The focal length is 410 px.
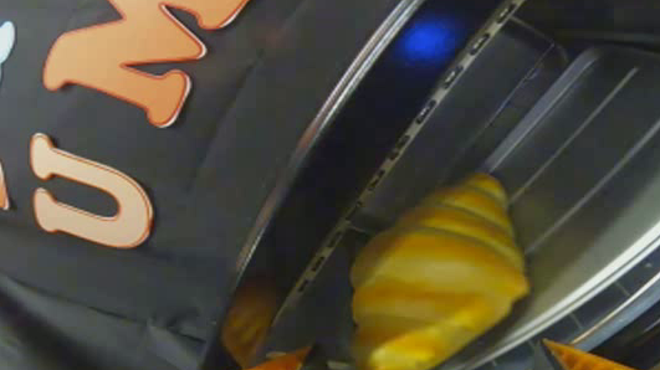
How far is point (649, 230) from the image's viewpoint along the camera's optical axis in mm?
120

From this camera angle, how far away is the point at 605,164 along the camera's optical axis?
0.540 ft

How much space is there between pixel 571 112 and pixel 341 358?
220 mm

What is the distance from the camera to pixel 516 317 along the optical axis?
0.18m

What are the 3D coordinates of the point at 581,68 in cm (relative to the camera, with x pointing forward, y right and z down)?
(22.0, 15.9, -9.3)

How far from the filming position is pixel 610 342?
138mm

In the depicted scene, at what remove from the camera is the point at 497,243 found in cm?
19.7

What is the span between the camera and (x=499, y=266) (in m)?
0.18

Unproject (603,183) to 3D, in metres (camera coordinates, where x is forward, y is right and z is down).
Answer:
(0.160, 0.127, -0.003)

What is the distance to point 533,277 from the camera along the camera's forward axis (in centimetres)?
18.0

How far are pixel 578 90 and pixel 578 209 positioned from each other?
101 mm

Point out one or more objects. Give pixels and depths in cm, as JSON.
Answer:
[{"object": "toaster oven", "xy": [615, 62], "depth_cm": 18.4}]

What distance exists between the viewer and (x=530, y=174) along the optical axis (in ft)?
0.75
